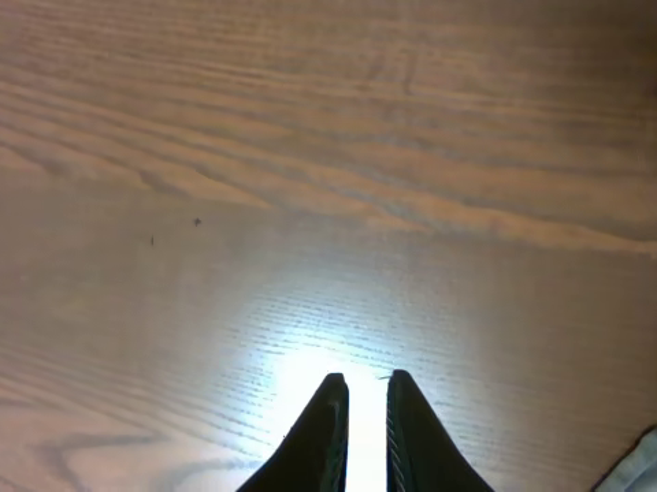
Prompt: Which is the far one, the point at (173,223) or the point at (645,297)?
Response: Looks like the point at (173,223).

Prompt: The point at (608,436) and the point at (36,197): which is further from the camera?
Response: The point at (36,197) is the farther one.

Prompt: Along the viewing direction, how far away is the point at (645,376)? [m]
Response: About 0.250 m from the camera.

